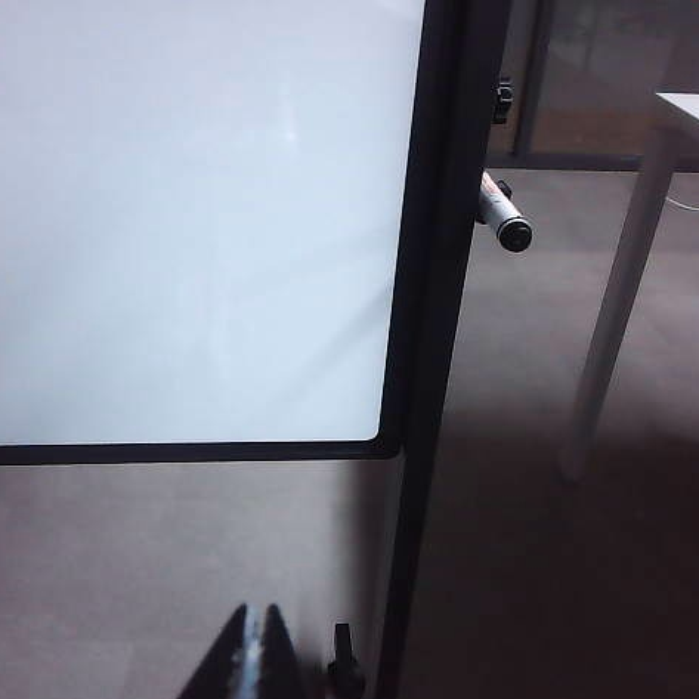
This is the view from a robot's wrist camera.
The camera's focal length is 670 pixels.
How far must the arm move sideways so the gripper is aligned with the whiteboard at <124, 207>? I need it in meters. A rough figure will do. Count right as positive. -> -0.10
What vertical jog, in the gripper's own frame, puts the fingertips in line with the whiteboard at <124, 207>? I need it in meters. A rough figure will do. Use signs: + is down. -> 0.04
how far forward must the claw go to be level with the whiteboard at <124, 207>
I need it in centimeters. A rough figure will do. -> 28
